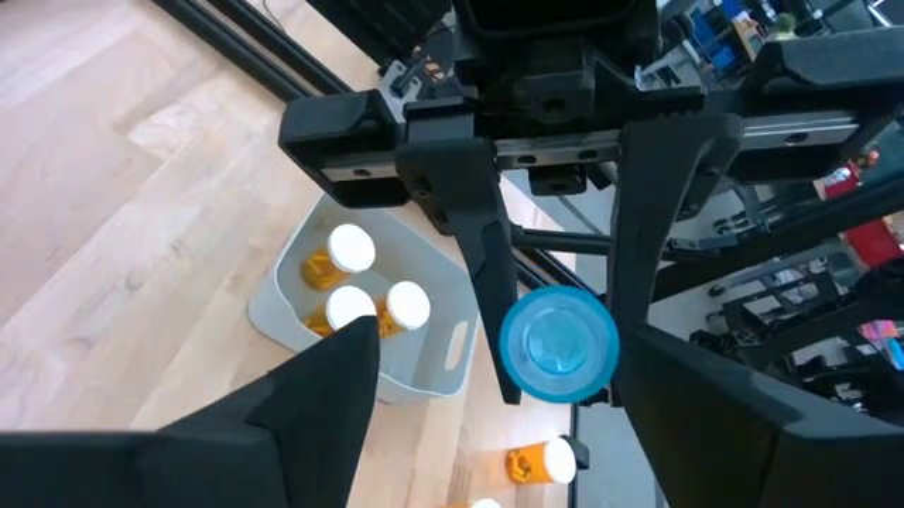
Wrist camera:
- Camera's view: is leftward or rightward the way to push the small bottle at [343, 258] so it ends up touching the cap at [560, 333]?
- rightward
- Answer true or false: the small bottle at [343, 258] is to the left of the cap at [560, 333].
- true
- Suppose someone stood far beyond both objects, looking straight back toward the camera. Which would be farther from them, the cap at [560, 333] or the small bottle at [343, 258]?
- the cap
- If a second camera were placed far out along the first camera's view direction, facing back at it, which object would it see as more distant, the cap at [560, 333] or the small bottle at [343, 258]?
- the cap
